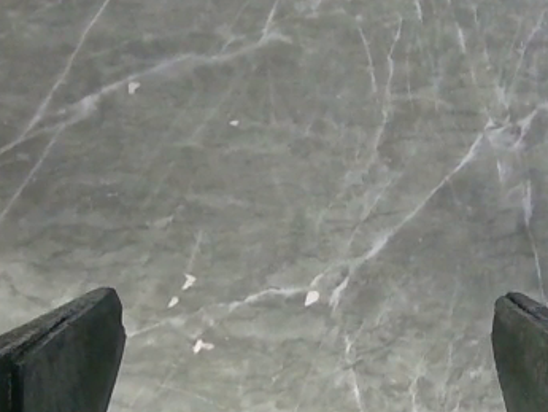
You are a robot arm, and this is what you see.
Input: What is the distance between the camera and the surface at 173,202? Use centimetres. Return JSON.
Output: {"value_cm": 41.7}
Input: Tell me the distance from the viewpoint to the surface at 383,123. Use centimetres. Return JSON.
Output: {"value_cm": 43.4}
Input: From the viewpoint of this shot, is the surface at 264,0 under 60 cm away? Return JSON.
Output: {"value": true}
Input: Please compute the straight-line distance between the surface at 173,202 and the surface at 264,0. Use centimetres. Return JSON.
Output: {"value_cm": 17.2}
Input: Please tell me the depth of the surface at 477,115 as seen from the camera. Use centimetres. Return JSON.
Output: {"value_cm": 43.5}
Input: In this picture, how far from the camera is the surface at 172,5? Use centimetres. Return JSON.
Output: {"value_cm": 47.4}
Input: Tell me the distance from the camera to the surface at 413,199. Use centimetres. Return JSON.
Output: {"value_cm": 41.3}
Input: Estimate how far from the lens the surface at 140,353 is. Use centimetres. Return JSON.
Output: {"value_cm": 38.1}
